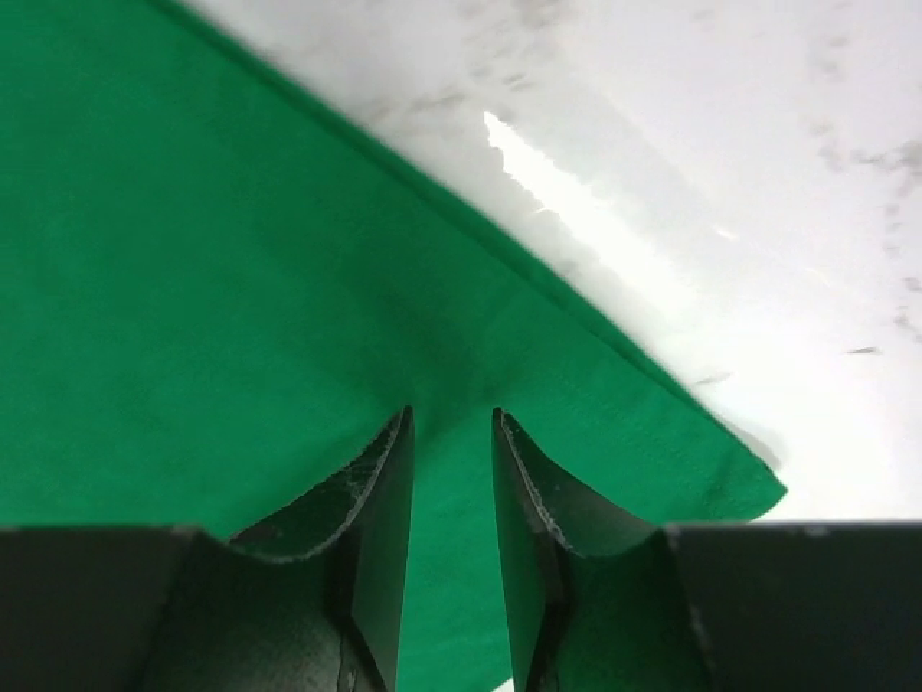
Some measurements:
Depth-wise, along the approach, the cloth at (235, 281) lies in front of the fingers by two centimetres.
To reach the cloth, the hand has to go left.
